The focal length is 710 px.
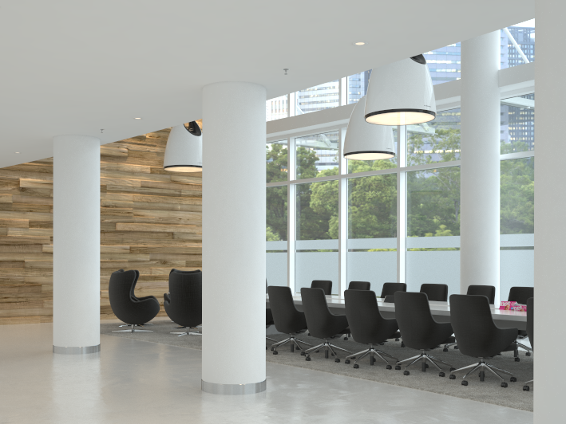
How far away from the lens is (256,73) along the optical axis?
22.3 ft

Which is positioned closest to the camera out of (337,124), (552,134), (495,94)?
(552,134)

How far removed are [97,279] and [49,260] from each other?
5248 mm

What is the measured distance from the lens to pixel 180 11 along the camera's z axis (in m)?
5.12

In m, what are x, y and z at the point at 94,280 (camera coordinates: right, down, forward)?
(-2.70, 0.99, 10.01)

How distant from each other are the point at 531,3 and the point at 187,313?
331 inches

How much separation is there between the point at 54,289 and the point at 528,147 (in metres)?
8.22

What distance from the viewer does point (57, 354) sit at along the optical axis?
32.0 feet

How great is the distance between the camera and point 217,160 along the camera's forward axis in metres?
7.06

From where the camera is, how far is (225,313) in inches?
273

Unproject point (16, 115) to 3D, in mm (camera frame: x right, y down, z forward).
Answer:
(-3255, -1182, 8637)

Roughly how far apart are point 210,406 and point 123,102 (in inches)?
142

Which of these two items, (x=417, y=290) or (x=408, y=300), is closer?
(x=408, y=300)

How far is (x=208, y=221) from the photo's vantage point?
23.3 feet

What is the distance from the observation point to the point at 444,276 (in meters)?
13.6

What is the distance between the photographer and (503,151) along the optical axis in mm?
12858

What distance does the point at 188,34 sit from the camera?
222 inches

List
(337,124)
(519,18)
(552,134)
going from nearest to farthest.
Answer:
1. (552,134)
2. (519,18)
3. (337,124)

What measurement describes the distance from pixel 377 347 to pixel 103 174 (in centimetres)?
800

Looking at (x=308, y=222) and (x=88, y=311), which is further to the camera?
(x=308, y=222)

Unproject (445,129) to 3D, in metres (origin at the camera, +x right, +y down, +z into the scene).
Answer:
(3.11, -1.57, 13.82)

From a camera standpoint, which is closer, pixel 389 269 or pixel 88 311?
pixel 88 311

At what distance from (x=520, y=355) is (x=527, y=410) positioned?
3.73 meters
